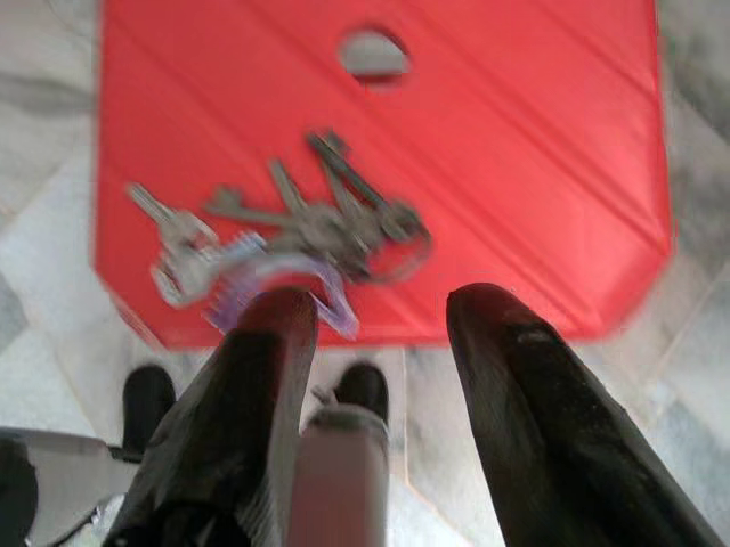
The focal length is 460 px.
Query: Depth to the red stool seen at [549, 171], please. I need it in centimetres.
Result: Close to 20.3 cm.
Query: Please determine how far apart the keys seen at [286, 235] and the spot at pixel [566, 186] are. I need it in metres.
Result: 0.125 m or so.
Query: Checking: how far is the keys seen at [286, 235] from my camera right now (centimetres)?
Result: Looks like 19.8 cm.
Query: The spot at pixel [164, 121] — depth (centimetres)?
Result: Around 21.2 cm.
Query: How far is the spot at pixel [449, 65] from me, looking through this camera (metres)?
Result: The camera is 0.210 m from the spot at pixel [449, 65].
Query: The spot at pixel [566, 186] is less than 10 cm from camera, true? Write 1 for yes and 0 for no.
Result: 0
